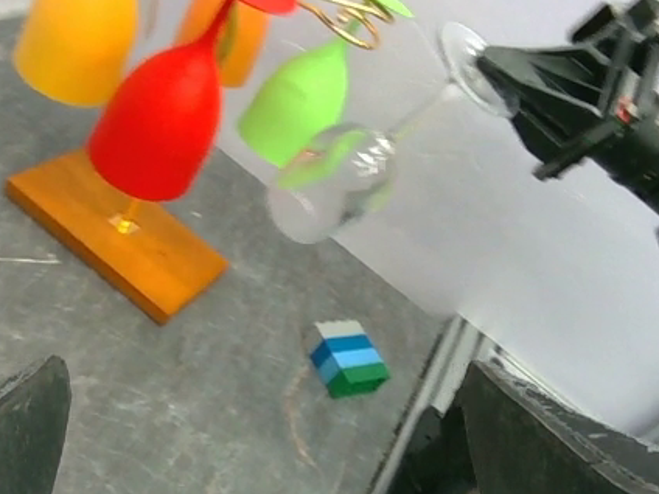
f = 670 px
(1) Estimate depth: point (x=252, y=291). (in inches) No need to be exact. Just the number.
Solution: 30
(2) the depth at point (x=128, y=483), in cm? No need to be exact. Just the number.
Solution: 51
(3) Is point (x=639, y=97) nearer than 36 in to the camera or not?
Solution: Yes.
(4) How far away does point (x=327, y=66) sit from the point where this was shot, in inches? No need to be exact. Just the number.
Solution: 24
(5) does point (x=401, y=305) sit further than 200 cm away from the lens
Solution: No.
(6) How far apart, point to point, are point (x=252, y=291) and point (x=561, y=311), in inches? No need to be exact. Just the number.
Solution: 16
